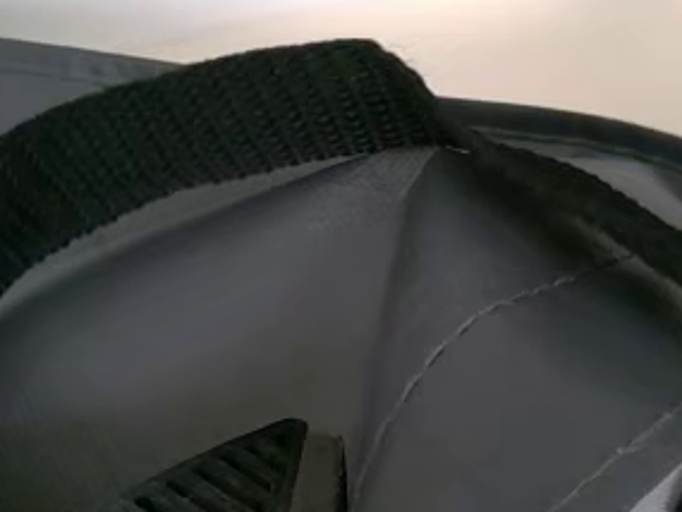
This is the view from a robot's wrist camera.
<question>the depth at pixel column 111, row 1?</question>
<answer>18.4 inches</answer>
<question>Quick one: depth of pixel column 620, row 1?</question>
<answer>20.0 inches</answer>
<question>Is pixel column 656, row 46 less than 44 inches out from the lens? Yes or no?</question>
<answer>Yes</answer>
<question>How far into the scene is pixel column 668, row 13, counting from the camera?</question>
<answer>19.8 inches</answer>
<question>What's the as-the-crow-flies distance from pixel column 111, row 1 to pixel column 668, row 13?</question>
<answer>11.3 inches</answer>
